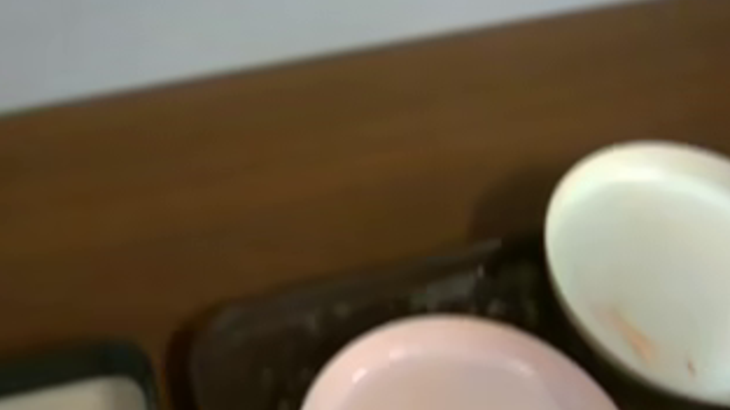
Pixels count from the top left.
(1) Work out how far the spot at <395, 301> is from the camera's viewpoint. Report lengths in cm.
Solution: Roughly 49.5 cm from the viewpoint.
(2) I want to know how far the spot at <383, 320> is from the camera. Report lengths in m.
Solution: The depth is 0.484 m.
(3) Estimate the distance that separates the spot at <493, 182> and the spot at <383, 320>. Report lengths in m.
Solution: It comes to 0.153 m.
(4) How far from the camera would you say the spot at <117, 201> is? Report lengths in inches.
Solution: Roughly 20.6 in.
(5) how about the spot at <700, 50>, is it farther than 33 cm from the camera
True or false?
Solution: True
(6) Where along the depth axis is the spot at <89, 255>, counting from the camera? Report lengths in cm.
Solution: The camera is 49.1 cm from the spot at <89, 255>.
